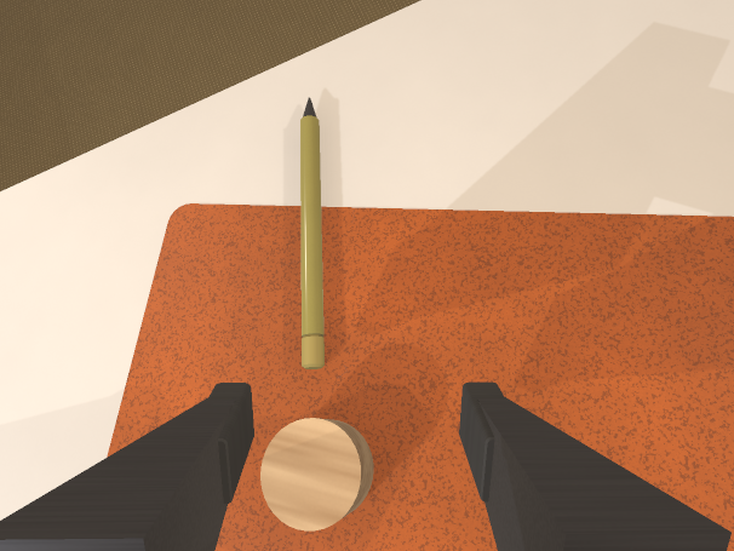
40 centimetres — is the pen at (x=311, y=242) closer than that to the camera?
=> Yes.
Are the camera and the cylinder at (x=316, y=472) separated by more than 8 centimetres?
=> Yes.
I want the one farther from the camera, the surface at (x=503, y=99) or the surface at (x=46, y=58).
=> surface at (x=46, y=58)
